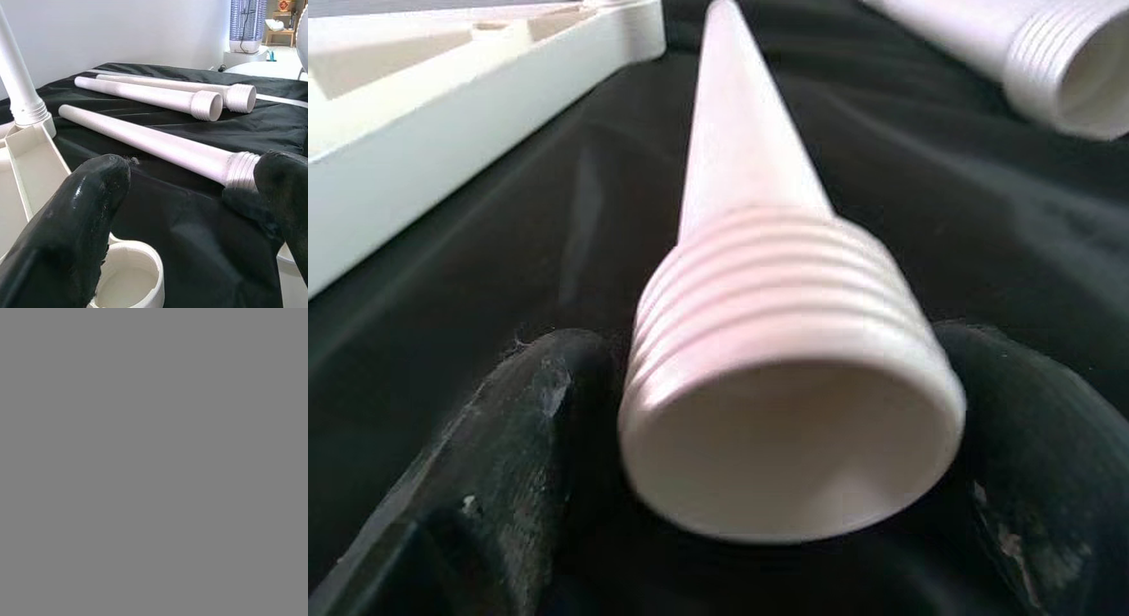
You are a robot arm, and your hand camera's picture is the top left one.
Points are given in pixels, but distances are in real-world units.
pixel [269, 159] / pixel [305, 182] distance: 0.02 m
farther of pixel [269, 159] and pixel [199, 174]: pixel [199, 174]
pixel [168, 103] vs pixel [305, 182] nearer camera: pixel [305, 182]
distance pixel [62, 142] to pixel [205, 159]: 0.21 m
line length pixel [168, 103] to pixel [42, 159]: 0.22 m
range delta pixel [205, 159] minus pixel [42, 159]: -0.04 m
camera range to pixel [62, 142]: 0.38 m
